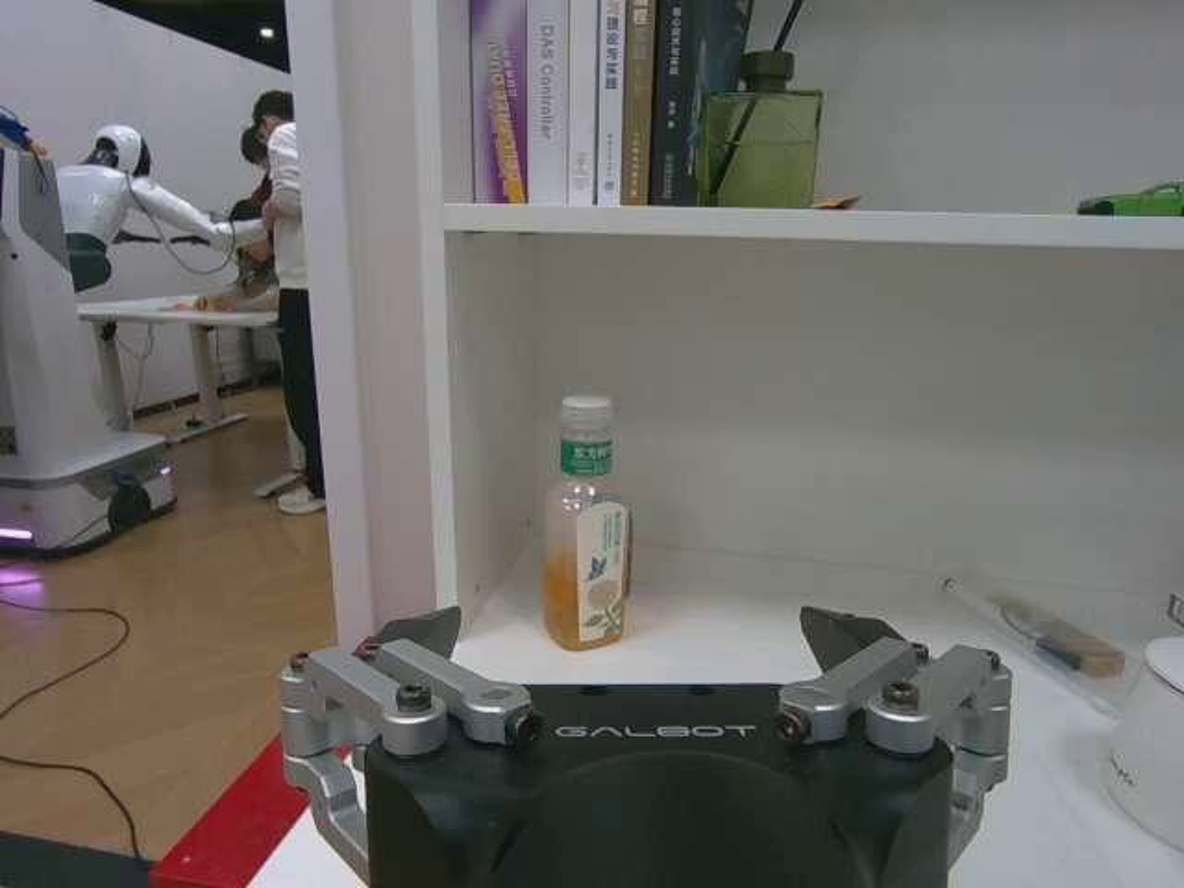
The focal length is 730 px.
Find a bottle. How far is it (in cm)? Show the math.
Location: (585, 518)
Edges: (584, 648), (589, 397)
Apparent size = √((589 - 584)² + (648 - 397)²) = 251 px
True size ≈ 20.5 cm
Depth = focal length × true size / apparent size = 730 × 20.5 / 251 = 59.6 cm
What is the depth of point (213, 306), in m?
3.12
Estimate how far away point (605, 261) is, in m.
0.73
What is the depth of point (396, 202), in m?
0.76
